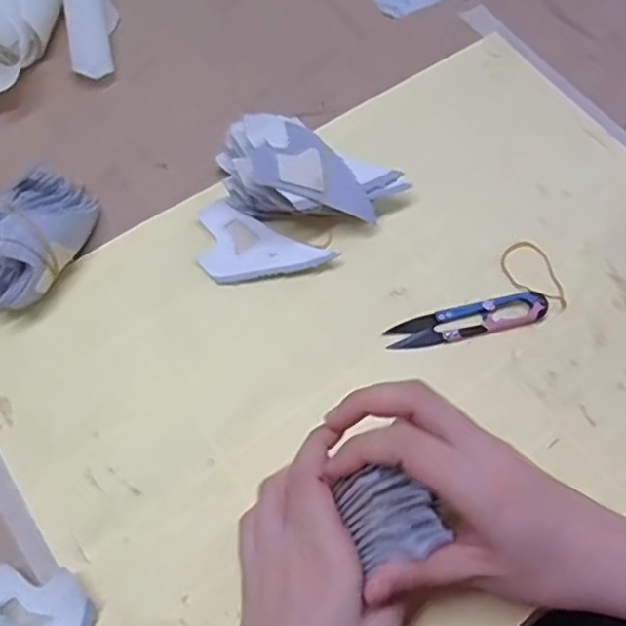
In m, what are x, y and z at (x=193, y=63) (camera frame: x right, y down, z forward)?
(-0.085, -0.178, 0.481)

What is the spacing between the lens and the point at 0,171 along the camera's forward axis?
1.447 ft

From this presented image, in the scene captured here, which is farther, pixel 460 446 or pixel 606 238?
pixel 606 238

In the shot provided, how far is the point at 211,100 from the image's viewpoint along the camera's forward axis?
1.543 feet

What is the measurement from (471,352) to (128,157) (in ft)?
0.847

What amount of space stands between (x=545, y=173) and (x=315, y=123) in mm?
164

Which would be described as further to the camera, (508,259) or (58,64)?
(58,64)

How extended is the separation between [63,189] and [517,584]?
344mm

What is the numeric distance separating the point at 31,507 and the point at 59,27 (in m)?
0.323

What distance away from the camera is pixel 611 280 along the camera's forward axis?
1.393ft

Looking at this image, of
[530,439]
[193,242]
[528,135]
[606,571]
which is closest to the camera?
[606,571]

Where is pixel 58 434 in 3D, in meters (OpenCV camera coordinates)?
(-0.139, 0.067, 0.379)

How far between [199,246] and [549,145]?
0.831ft

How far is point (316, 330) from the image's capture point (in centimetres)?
40.0

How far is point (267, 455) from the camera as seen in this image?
14.64 inches

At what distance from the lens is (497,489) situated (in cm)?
30.2

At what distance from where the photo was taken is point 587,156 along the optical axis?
462 mm

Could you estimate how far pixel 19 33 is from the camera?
0.452 metres

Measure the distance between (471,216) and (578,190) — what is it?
3.09 inches

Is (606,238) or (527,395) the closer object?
(527,395)

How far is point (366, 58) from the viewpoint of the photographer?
0.503m

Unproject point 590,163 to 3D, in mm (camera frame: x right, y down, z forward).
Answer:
(194, -104, 459)

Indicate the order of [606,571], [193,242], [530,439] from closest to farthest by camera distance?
[606,571], [530,439], [193,242]
